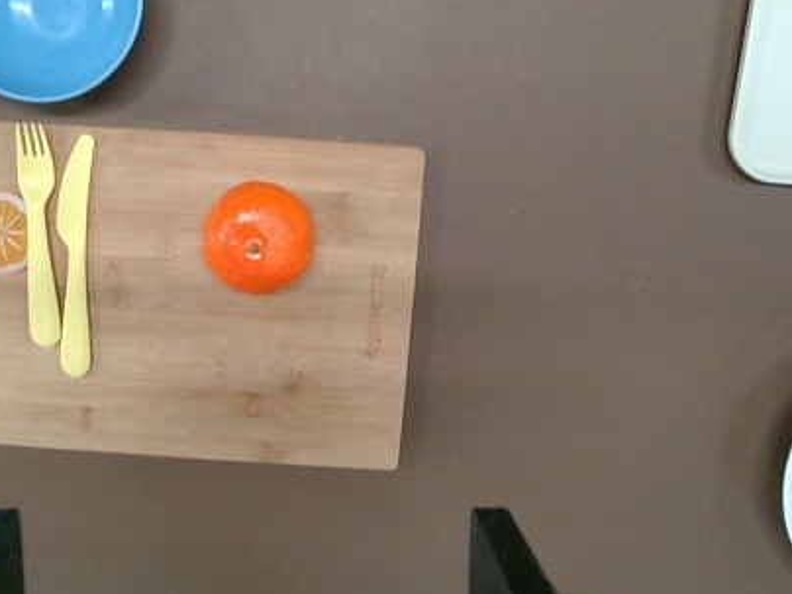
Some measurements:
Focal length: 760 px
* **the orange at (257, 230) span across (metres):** 0.070
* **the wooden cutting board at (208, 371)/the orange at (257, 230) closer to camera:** orange
